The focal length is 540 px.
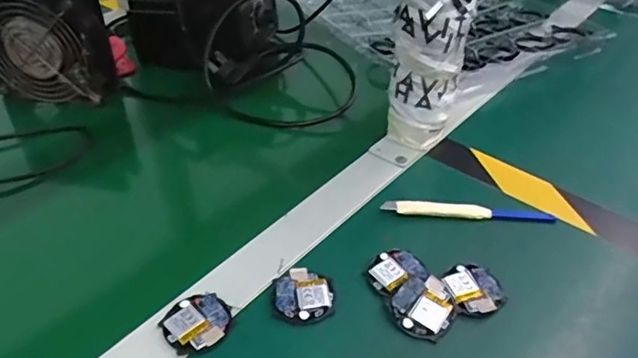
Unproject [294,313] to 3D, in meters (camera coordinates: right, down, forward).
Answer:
(-0.016, 0.090, 0.363)

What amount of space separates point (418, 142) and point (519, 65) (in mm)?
208

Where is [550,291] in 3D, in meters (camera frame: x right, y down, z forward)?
(0.165, 0.081, 0.387)

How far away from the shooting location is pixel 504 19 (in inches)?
29.17

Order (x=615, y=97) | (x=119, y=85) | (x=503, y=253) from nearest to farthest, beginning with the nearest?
(x=503, y=253) < (x=119, y=85) < (x=615, y=97)

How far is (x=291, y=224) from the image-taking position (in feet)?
1.45

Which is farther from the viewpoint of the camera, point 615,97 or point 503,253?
point 615,97

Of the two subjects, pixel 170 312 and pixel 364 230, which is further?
pixel 364 230

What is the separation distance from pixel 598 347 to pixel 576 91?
39.1 centimetres

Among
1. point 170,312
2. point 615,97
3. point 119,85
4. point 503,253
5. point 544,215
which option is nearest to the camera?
point 170,312

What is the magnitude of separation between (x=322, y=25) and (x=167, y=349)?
0.50 meters

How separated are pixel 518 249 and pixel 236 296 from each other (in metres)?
0.21

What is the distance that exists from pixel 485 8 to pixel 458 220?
458mm

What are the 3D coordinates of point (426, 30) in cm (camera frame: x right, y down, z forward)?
(8.7, -12.0, 44.1)

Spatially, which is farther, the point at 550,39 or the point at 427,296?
the point at 550,39

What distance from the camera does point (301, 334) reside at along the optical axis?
353mm

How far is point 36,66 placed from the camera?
1.838 feet

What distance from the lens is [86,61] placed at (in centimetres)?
54.9

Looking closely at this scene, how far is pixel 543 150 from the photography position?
2.390ft

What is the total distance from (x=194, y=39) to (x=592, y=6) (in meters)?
0.58

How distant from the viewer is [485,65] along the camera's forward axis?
0.61 meters

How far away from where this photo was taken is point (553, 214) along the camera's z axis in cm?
45.3

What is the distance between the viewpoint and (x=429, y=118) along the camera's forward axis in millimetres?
488
